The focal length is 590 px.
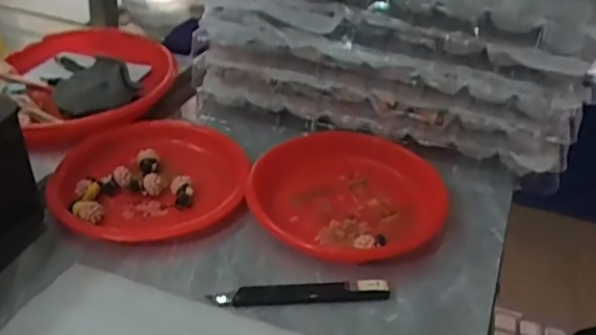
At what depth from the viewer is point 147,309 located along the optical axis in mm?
441

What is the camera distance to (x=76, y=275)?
1.542ft

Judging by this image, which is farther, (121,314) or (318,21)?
(318,21)

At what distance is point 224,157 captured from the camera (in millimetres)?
588

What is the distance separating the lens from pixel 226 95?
0.682 meters

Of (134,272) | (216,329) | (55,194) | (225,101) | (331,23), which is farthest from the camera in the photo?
(225,101)

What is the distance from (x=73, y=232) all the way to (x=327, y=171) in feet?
0.803

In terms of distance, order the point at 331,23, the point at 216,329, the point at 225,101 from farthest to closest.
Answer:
the point at 225,101, the point at 331,23, the point at 216,329

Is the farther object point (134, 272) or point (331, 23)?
point (331, 23)

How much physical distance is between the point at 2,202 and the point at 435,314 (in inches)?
13.90

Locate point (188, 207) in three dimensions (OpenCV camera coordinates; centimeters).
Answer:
(-10.2, 3.7, 54.4)

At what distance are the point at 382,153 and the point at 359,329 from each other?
22.2 centimetres

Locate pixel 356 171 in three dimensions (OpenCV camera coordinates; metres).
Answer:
(0.060, 0.004, 0.593)

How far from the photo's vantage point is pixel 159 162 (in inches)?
23.43

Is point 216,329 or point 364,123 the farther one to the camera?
point 364,123

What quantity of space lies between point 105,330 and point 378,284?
20.7cm

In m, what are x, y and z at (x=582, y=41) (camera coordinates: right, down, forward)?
(0.257, -0.114, 0.528)

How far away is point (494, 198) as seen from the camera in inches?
22.99

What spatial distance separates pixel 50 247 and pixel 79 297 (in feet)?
0.242

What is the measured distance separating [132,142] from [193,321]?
25.6 cm

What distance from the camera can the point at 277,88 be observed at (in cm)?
65.2

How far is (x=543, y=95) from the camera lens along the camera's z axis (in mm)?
557

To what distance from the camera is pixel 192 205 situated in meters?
0.545
